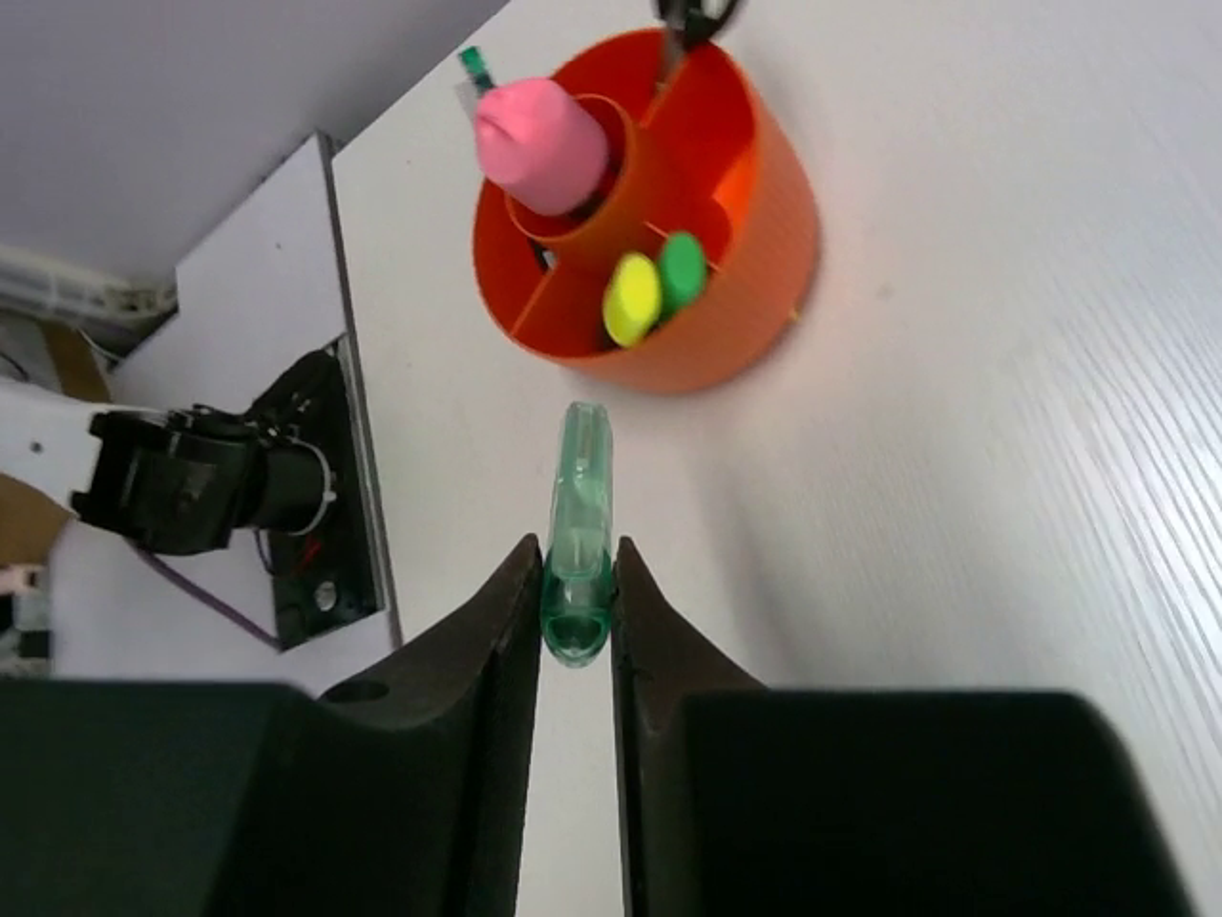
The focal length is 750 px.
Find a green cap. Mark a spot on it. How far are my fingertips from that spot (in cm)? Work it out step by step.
Where the fingertips would meet: pixel (579, 553), depth ≈ 14.9 cm
Green cap: pixel (680, 262), depth ≈ 27.9 cm
Ahead = object depth - fingertip depth = 27.9 - 14.9 = 13.0 cm
Right of the fingertips ≈ 3.2 cm
Down from the fingertips ≈ -9.4 cm
Distance = √(ahead² + right² + down²) = √(13.0² + 3.2² + (-9.4)²) = 16.4 cm
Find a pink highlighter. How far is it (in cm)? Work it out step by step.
Location: (541, 148)
Edges: (479, 100), (598, 187)
Span in the image = √((598 - 479)² + (187 - 100)²) = 147 px
Actual span ≈ 5.3 cm
Distance from the camera = focal length × actual span / span in the image = 750 × 5.3 / 147 = 27.0 cm
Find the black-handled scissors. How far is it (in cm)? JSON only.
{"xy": [684, 33], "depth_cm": 29.5}
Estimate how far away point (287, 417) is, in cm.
56.3
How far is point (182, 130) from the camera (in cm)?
58.7
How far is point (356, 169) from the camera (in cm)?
58.4
